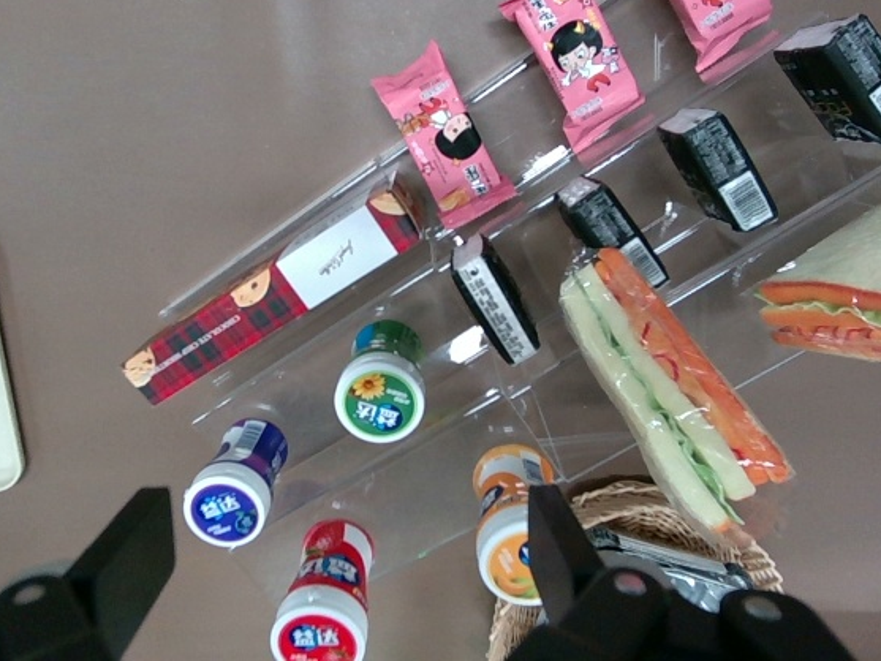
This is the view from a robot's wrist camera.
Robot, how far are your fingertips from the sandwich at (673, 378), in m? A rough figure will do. around 0.22 m
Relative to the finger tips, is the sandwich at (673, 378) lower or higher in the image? higher
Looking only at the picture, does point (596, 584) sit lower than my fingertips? yes
